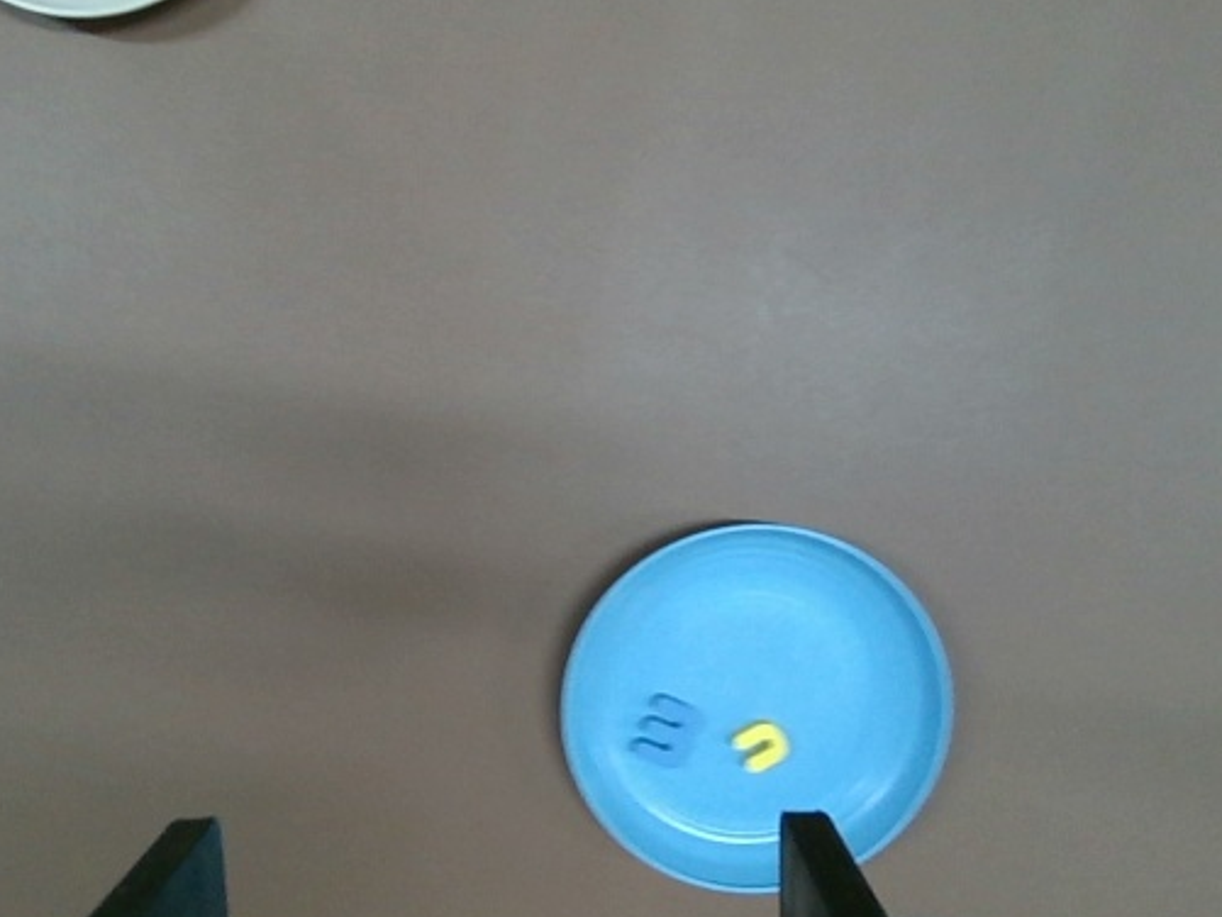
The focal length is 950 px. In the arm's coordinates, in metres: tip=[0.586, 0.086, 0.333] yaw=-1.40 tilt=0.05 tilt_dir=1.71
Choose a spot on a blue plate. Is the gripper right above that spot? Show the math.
Blue plate: at (759, 674)
Going straight down, the gripper lands at: (574, 525)
Gap right in the image ≈ 0.097 m
Gap up in the image ≈ -0.079 m
Image right, in the arm's axes = (cos(yaw), sin(yaw)) = (cos(-1.40), sin(-1.40)) = (0.170, -0.985)
Image up, in the arm's axes = (-sin(yaw), cos(yaw)) = (0.985, 0.170)
Move = gap right × image right + gap up × image up = 0.097 × (0.170, -0.985) + (-0.079) × (0.985, 0.170) = (-0.061, -0.109) m
New position = tip + move = (0.586, 0.086) + (-0.061, -0.109) = (0.525, -0.023) m
Distance to move = √((-0.061)² + (-0.109)²) = 0.125 m
Lined up (within 0.02 m)? 0.125 ≥ 0.02, so no
